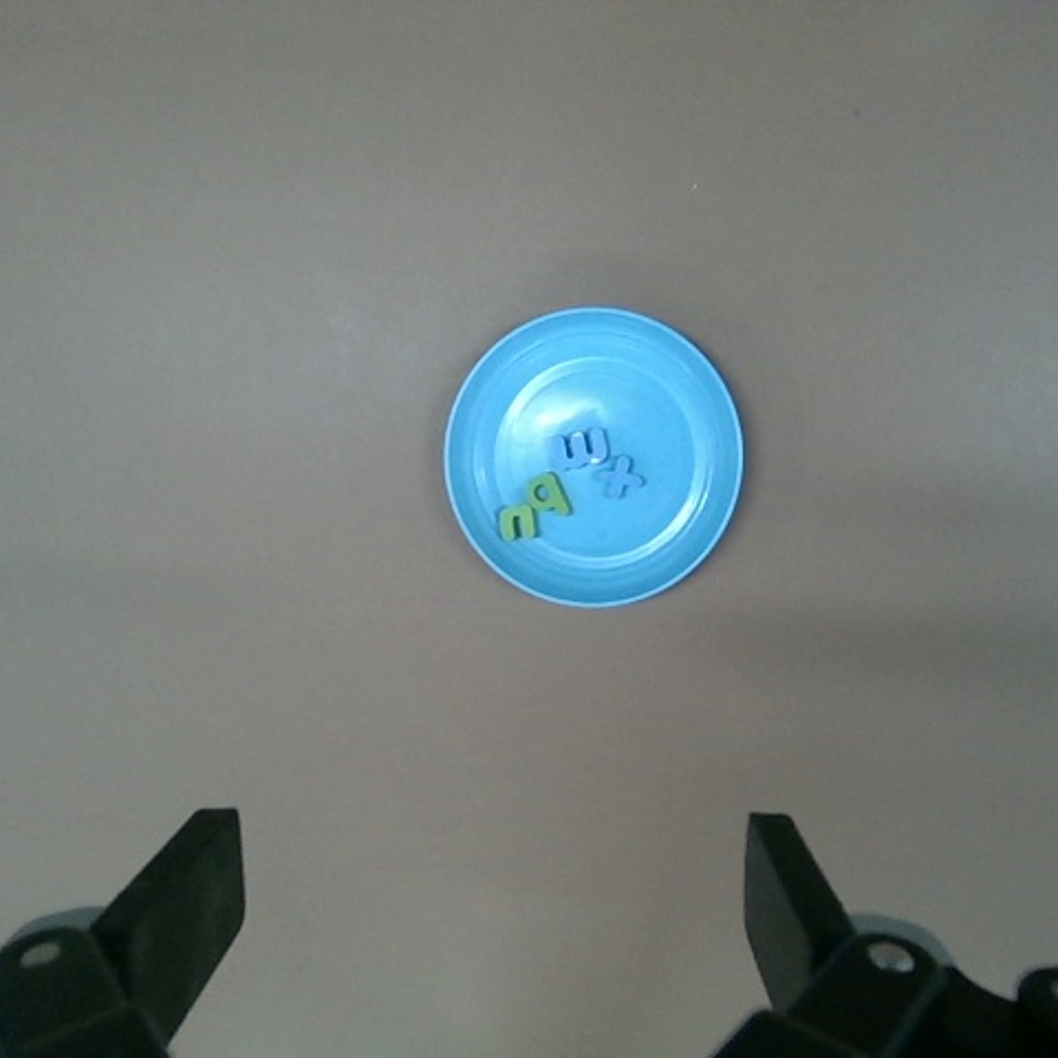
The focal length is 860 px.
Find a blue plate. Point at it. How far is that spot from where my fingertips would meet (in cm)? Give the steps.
Where the fingertips would meet: pixel (493, 861), depth ≈ 16.4 cm
Blue plate: pixel (591, 457), depth ≈ 58.8 cm
Forward = object depth - fingertip depth = 58.8 - 16.4 = 42.4 cm
Right of the fingertips ≈ 4.1 cm
Down from the fingertips ≈ -11.8 cm
Distance = √(forward² + right² + down²) = √(42.4² + 4.1² + (-11.8)²) = 44.2 cm
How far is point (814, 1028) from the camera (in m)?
0.086
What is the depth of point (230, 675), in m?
0.652
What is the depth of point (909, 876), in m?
0.609
